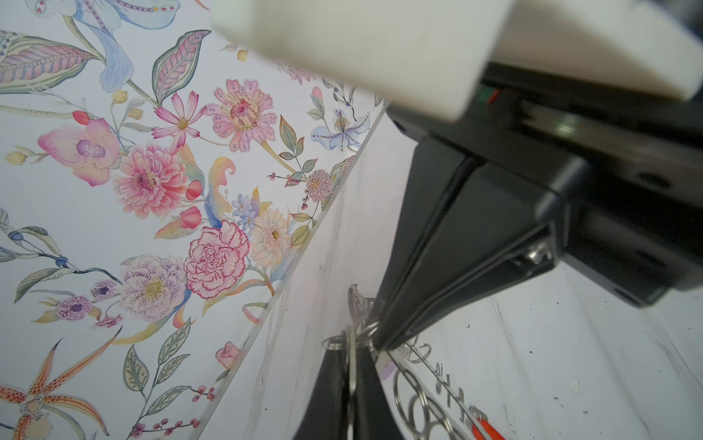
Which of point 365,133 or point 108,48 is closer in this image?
point 108,48

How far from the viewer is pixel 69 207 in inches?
15.04

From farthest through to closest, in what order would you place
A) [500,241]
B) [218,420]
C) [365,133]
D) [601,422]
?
[365,133] → [218,420] → [601,422] → [500,241]

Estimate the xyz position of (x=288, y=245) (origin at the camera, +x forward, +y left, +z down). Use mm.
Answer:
(666, 160, 79)

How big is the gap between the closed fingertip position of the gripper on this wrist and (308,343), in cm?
44.8

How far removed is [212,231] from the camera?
534 millimetres

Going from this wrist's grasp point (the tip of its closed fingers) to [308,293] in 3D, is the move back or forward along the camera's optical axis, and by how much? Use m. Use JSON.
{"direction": "forward", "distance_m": 0.469}

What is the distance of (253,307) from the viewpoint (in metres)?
0.619

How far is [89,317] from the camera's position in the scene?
1.362 feet

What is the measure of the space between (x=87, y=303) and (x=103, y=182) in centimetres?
19.1

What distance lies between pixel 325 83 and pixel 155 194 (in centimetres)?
47.9

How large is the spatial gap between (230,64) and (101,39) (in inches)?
7.64

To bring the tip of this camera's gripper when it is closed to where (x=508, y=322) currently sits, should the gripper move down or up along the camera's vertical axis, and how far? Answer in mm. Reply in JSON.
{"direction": "down", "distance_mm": 88}

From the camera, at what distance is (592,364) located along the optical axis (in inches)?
10.98

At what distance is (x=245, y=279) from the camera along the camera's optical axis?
1.961 feet

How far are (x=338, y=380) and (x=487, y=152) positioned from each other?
7.7cm

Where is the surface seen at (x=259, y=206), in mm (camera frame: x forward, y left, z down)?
(601, 214, -17)

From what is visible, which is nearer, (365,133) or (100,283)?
(100,283)

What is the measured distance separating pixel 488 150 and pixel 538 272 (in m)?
0.062

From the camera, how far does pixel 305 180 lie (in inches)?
26.81

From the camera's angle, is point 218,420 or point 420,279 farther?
point 218,420

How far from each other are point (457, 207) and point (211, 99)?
0.563 meters

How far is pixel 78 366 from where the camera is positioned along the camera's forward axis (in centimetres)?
41.3

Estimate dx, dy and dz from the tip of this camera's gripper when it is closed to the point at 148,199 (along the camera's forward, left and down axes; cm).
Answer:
(35.6, 36.2, -7.6)

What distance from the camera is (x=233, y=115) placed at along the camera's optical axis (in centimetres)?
53.1

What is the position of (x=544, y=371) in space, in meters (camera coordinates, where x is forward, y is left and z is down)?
(0.297, -0.237, 0.178)

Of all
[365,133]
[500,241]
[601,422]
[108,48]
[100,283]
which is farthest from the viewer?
[365,133]
